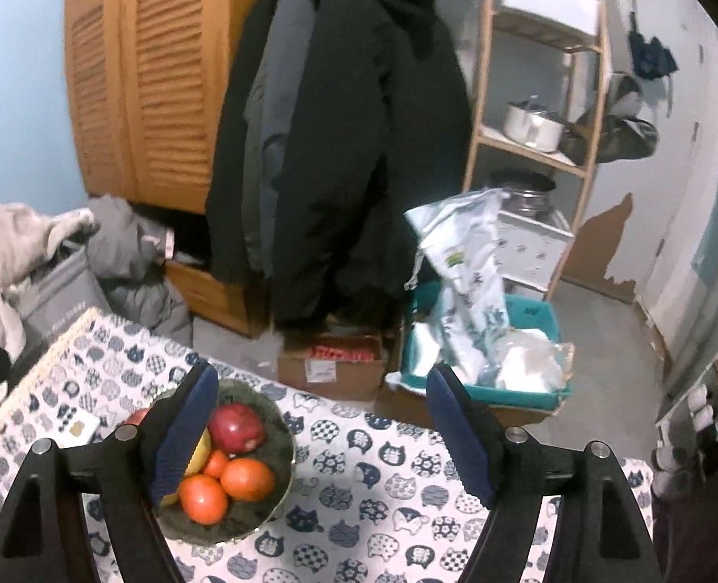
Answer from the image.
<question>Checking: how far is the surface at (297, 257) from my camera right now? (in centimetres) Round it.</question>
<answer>About 58 cm.</answer>
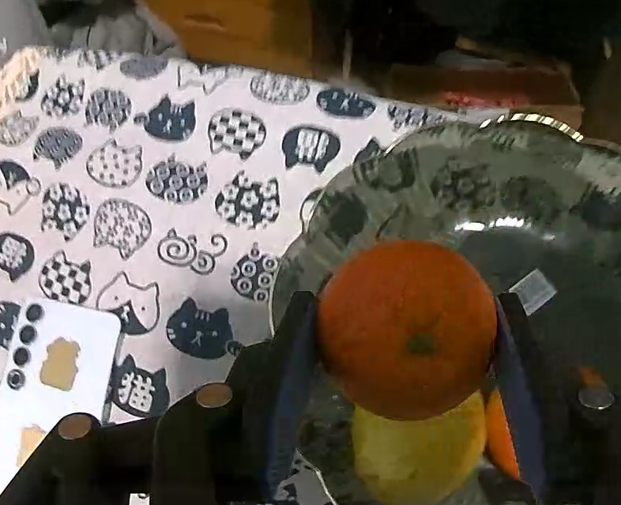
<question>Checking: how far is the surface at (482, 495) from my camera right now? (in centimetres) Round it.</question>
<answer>About 23 cm.</answer>
